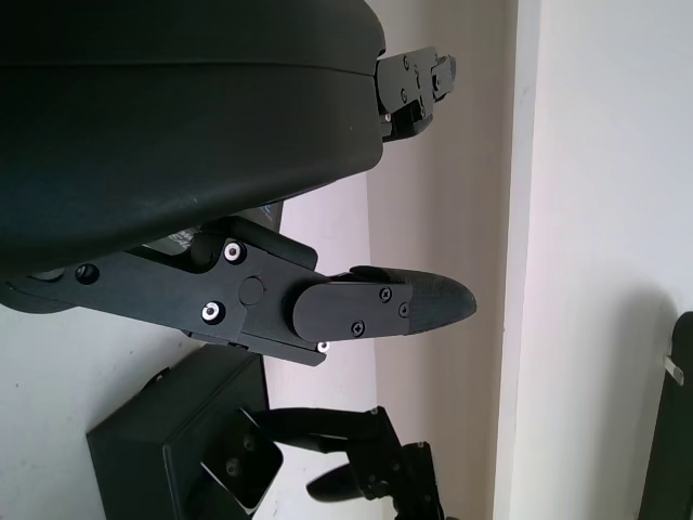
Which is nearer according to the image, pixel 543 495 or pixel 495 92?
pixel 495 92

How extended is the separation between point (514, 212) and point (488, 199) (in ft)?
0.127

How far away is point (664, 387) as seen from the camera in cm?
54.1

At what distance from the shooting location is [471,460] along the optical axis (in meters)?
0.654

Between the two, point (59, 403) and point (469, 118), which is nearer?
point (59, 403)

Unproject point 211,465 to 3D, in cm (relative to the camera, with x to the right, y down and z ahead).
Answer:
(-5.4, 8.5, 17.1)

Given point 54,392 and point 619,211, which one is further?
point 619,211

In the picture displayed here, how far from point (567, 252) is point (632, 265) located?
0.077 metres

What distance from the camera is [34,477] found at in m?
0.140

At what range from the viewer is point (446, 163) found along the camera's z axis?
1.698 feet

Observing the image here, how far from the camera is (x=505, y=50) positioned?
46.1 cm

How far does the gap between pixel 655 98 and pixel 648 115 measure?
0.018m

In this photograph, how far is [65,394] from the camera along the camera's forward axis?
149 mm

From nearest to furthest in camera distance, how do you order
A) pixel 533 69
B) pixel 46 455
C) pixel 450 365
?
1. pixel 46 455
2. pixel 533 69
3. pixel 450 365

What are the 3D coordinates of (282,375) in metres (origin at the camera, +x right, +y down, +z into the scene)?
(-0.049, 0.091, 0.324)

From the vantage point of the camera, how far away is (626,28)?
0.435 m

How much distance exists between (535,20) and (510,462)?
0.565 metres

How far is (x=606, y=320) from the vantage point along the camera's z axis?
1.748 feet

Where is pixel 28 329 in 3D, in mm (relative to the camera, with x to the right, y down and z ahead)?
(-102, 24, 135)

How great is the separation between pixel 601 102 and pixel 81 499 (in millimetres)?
547

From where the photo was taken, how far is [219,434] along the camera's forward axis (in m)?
0.179

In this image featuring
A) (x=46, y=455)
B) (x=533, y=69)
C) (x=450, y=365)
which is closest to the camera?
(x=46, y=455)

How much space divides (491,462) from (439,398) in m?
0.129
